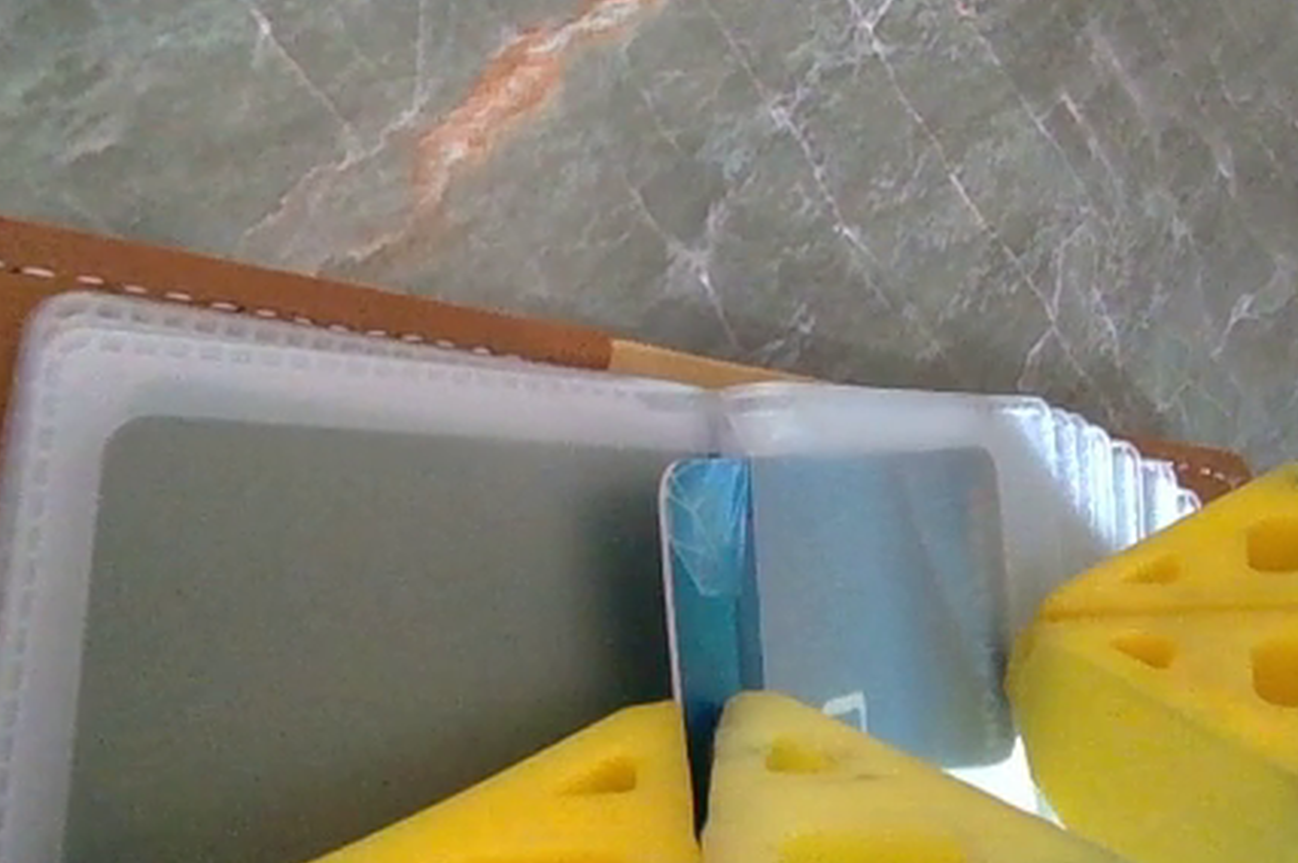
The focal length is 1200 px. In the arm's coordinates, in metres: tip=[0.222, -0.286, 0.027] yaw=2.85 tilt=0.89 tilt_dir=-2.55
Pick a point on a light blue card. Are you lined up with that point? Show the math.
Light blue card: at (715, 609)
Spot straight below the gripper: (604, 738)
Offset right in the picture ≈ -0.001 m
Offset up in the picture ≈ 0.012 m
Picture right, in the arm's axes = (cos(yaw), sin(yaw)) = (cos(2.85), sin(2.85)) = (-0.958, 0.287)
Picture up, in the arm's axes = (-sin(yaw), cos(yaw)) = (-0.287, -0.958)
Move = offset right * picture right + offset up * picture up = -0.001 * (-0.958, 0.287) + 0.012 * (-0.287, -0.958) = (-0.002, -0.012) m
Target = tip + move = (0.222, -0.286) + (-0.002, -0.012) = (0.220, -0.298) m
Length of the move = sqrt((-0.002)^2 + (-0.012)^2) = 0.012 m
Lined up (within 0.02 m)? 0.012 < 0.02, so yes
